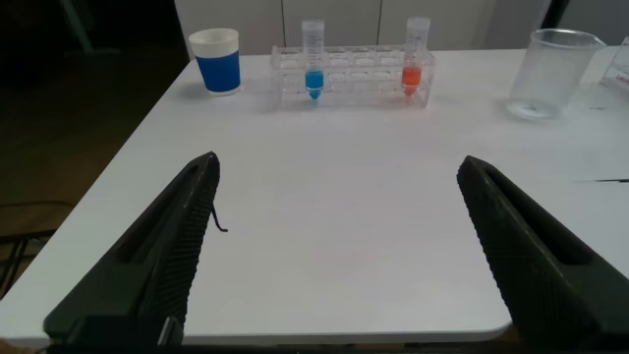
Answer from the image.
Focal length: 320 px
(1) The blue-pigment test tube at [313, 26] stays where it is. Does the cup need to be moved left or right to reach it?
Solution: right
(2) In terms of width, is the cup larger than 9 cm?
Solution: No.
